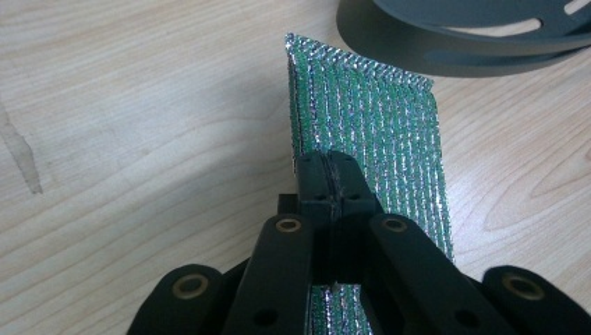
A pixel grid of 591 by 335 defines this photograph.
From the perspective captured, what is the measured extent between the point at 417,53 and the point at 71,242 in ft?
0.682

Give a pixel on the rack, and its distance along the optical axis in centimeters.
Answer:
(460, 42), 16.1 centimeters

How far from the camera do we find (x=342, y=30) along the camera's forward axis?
0.599ft

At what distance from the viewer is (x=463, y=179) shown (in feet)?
0.590

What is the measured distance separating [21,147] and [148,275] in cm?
9.2

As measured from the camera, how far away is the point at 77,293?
0.145 m

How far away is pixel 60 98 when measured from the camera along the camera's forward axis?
0.158 m

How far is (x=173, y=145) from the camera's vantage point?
0.530 ft

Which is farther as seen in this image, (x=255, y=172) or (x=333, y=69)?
(x=255, y=172)

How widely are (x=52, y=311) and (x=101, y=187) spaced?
0.061 meters

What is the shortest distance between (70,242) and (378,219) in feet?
0.499

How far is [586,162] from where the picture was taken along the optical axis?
7.60 inches

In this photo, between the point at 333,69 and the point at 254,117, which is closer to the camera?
the point at 333,69

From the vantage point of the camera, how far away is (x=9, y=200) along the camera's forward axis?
5.81 inches

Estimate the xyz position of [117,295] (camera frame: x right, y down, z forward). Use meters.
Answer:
(-0.087, 0.062, 0.147)

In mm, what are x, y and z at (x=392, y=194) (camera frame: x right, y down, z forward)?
(46, 13, 143)

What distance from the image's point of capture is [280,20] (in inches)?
7.11

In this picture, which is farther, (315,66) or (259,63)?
(259,63)

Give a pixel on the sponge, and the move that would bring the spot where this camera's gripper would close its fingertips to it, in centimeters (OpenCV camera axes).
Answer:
(377, 119), offset (3.0, -3.1, 3.4)
